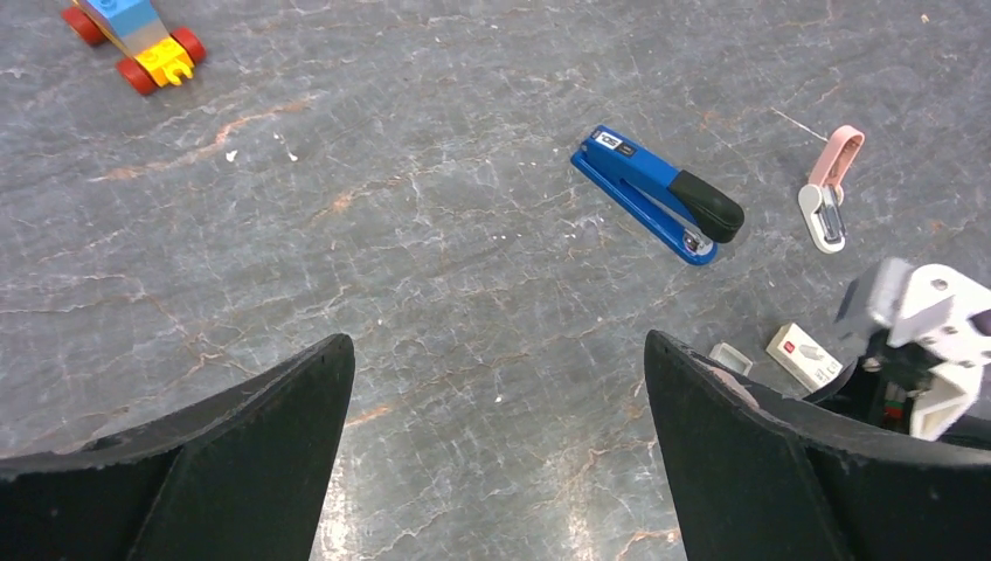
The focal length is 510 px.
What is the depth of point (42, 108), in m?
0.391
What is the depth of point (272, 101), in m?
0.425
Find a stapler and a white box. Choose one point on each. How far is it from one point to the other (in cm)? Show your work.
Stapler: at (693, 216), depth ≈ 40.3 cm
White box: at (796, 351), depth ≈ 41.4 cm
Difference across the image ≈ 14.1 cm
Depth difference = 41.4 − 40.3 = 1.1 cm
Distance = √(difference across the image² + depth difference²) = √(14.1² + 1.1²) = 14.1 cm
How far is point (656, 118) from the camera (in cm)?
48.7
